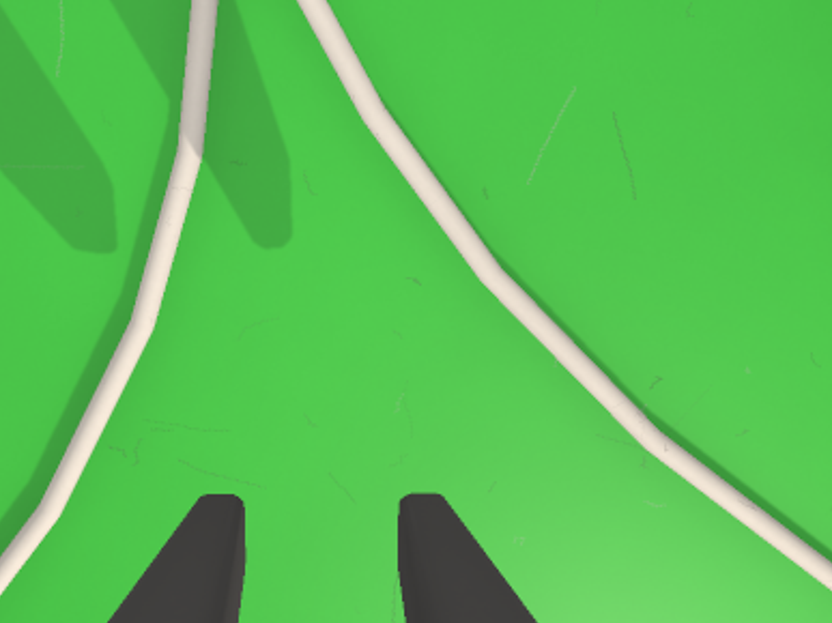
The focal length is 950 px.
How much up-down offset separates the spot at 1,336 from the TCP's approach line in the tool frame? up: 18 mm
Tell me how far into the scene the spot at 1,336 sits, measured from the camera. 159 mm
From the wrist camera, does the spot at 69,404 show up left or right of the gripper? left
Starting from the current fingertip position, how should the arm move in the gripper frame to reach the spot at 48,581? left: 49 mm, then down: 28 mm, then forward: 31 mm
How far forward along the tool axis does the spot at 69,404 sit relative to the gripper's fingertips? 32 mm
